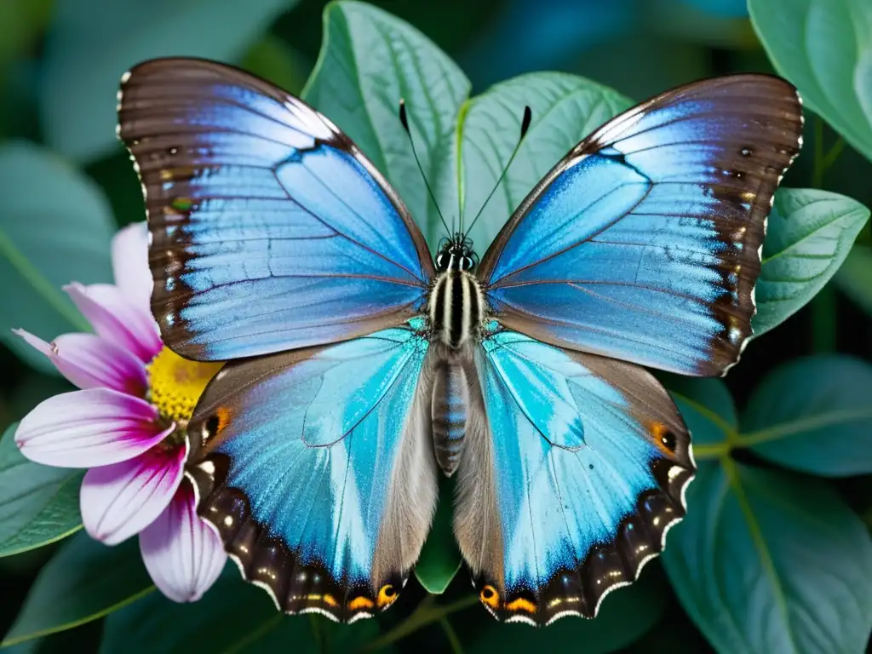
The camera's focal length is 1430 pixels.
Prompt: What's the grasp width for the pink petal @ (88, 428)? Tell me briefly.
Response: 1.3 cm wide.

Prompt: Can u tell how long the pink petal @ (88, 428) is
Answer in a sentence.
Response: It measures roughly 2.7 cm.

Prompt: Measure how far the pink flower @ (128, 427) and the pink petal @ (88, 428) are from each other. Tell me briefly.
Response: About 0.9 cm apart.

Prompt: longest dimension the pink flower
Tell me briefly.
Response: 6.3 cm end to end.

